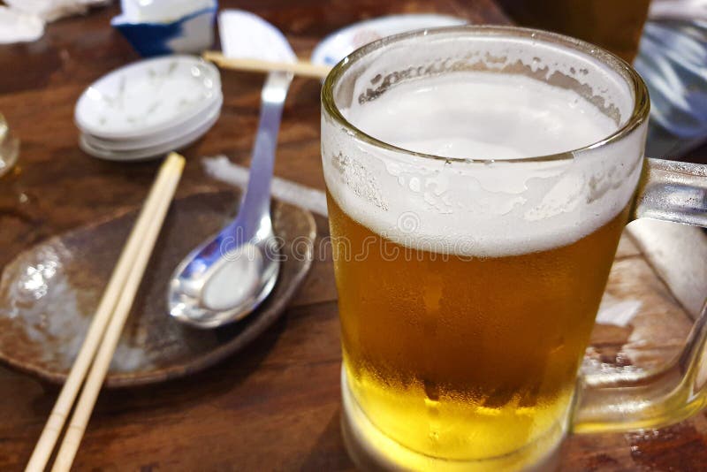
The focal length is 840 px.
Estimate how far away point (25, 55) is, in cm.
54.6
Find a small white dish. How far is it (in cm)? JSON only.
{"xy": [375, 33], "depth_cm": 54.3}
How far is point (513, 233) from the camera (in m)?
0.21
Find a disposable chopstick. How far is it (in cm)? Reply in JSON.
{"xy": [268, 65], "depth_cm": 47.2}
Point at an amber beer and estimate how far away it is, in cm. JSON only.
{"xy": [466, 338], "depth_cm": 22.5}
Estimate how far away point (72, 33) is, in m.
0.58
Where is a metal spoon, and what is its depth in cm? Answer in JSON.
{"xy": [249, 236], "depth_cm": 34.2}
